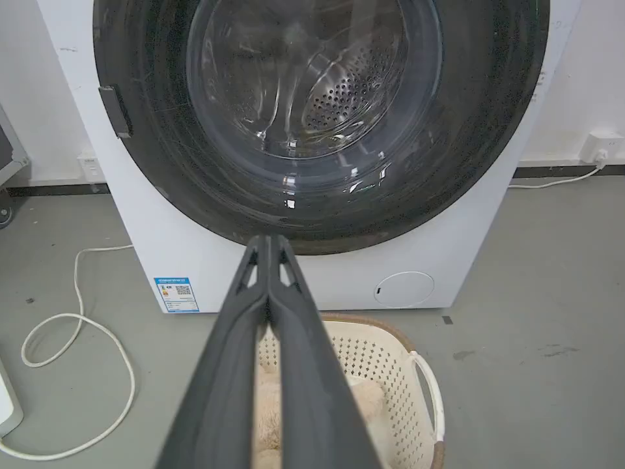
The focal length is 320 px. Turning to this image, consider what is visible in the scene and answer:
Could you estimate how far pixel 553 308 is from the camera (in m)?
0.72

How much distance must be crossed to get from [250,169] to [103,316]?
50.9 cm

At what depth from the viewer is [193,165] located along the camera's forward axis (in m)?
0.41

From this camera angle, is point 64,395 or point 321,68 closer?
point 321,68

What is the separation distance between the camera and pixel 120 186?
439 mm

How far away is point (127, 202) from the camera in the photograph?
0.46 metres

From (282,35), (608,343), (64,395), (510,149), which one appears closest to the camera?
(282,35)

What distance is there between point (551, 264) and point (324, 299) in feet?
1.93

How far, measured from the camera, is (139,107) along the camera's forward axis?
0.35 metres

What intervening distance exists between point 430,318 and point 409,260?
18.8cm

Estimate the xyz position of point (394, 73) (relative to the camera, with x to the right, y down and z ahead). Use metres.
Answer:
(0.105, -0.209, 0.417)

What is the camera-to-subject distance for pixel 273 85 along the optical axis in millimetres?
415

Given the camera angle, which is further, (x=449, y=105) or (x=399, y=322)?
(x=399, y=322)

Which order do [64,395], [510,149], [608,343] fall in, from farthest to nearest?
[608,343]
[64,395]
[510,149]

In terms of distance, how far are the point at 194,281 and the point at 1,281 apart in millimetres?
617

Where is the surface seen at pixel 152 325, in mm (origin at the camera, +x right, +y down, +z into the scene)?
(-342, 196, 650)

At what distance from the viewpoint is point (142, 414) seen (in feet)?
1.70

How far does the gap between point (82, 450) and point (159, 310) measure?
0.28m

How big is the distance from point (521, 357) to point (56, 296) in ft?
3.34

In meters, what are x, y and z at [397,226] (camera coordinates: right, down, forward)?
(0.119, -0.011, 0.467)

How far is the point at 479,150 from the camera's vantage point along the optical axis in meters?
0.40

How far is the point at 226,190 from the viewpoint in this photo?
438 millimetres
